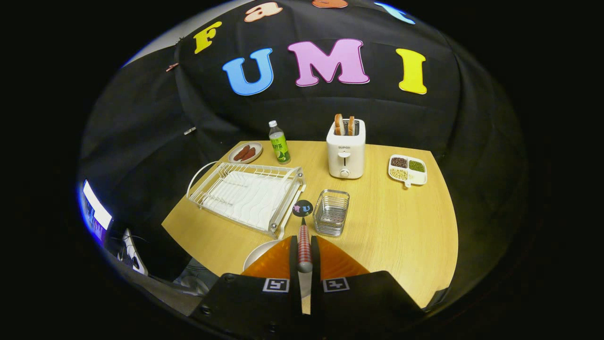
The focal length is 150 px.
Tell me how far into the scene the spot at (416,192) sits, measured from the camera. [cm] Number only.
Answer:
40.3
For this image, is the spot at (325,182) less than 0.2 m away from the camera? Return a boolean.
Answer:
False
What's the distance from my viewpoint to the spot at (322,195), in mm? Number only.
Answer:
372
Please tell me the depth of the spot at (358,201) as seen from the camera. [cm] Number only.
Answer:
43.4
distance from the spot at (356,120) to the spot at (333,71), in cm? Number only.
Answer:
30.1
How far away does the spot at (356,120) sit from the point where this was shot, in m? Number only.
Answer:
0.541
